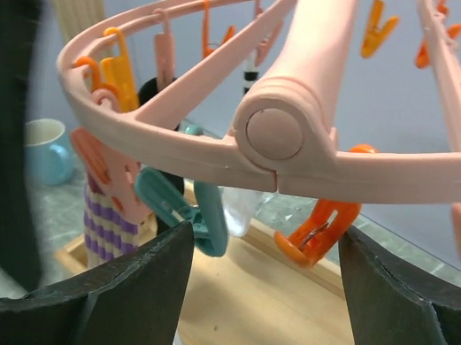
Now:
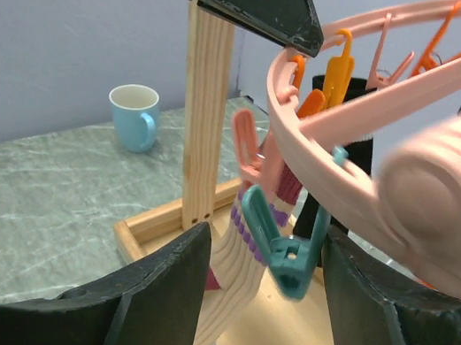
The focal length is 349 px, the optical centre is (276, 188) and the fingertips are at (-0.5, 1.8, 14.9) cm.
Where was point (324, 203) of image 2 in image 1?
[186, 174]
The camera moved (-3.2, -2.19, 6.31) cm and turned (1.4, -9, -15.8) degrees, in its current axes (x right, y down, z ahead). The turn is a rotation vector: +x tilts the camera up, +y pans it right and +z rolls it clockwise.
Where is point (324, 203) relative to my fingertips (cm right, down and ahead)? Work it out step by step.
Match in image 1: (186, 174)
Lens distortion: small
With the camera's turn undone = (186, 174) rotated by (-1.4, 9, 15.8) degrees = (248, 167)
Shift in x = 248 − 324 = -76 px
Pixels from centre = 248 − 276 = -28 px
Depth = (focal length × move right − pixels from centre × move ahead) ÷ shift = (349 × (-3.2) − (-28) × 6.31) ÷ (-76) = (-1116.8 − (-176.68)) ÷ (-76) = -940.12 ÷ (-76) = 12.4 cm
Right of the camera = (x − centre x) × depth ÷ focal length = (324 − 276) × 12.4 ÷ 349 = 1.7 cm
Down from the camera = (y − centre y) × depth ÷ focal length = (203 − 188) × 12.4 ÷ 349 = 0.5 cm
From the fingertips = (right, down, depth) − fingertips = (1.7, 0.5, 12.4) − (-0.5, 1.8, 14.9) = (2.2, -1.3, -2.5) cm
Would closing now pinch that exact spot? no
